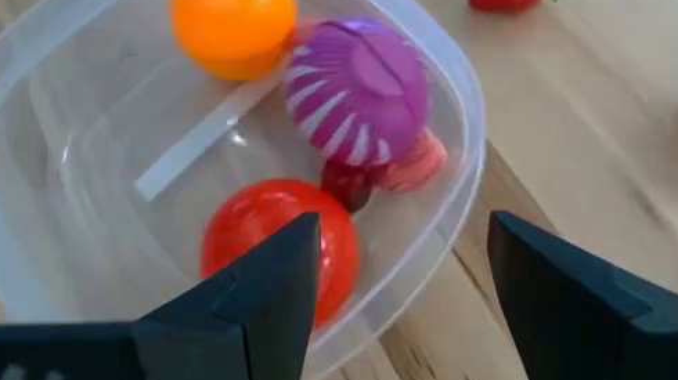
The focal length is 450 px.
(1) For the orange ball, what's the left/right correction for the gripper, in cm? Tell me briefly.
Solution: Roughly 6.1 centimeters to the left for the orange ball.
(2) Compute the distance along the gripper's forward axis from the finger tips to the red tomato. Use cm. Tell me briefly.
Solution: 3.2 centimeters along the approach axis.
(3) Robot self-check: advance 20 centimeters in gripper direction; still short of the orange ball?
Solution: No
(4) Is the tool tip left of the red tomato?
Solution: No
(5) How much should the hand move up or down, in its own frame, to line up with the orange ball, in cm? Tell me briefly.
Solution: Estimate: 4.7 centimeters up.
